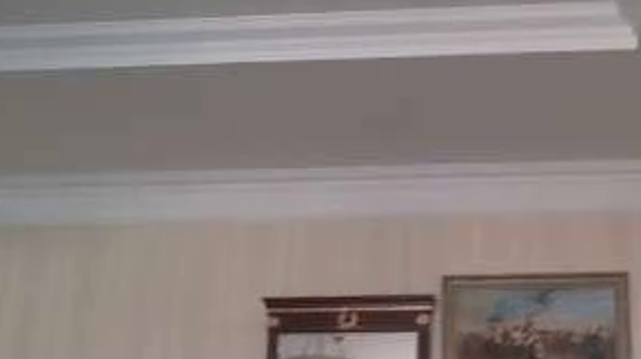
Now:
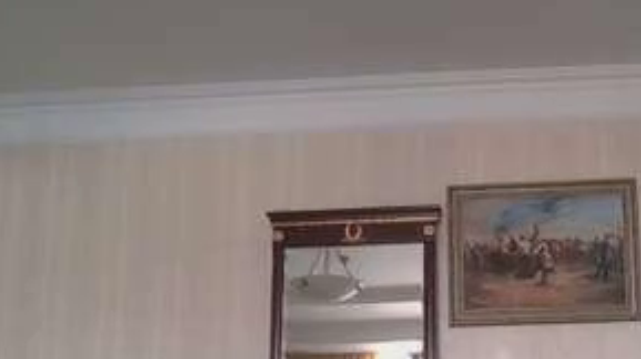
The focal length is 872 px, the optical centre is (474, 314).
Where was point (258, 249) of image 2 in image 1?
[253, 334]
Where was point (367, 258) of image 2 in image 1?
[361, 343]
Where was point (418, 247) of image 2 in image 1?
[412, 335]
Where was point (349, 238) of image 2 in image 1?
[344, 325]
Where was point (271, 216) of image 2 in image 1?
[267, 301]
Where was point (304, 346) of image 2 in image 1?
out of view
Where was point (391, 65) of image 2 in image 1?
[390, 158]
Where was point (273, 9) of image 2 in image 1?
[276, 105]
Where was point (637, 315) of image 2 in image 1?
out of view
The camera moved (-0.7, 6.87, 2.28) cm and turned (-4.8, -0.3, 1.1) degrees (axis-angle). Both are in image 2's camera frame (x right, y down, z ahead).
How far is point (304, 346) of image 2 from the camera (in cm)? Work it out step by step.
Match in image 1: out of view, so can't triangulate
Estimated depth ≈ 351.4 cm
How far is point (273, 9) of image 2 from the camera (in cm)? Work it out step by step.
Match in image 1: (276, 105)
Lens distortion: small
With the camera's turn undone = (276, 105) rotated by (4.8, 0.3, -1.1) degrees = (271, 30)
Shift in y = 30 − 9 = 21 px
Pixels from centre = 30 − 314 = -284 px
Depth = (focal length × move down − pixels from centre × move ahead) / shift = (872 × 6.87 − (-284) × 2.28) / 21 = (5990.64 − (-647.52)) / 21 = 6638.16 / 21 = 316.1 cm
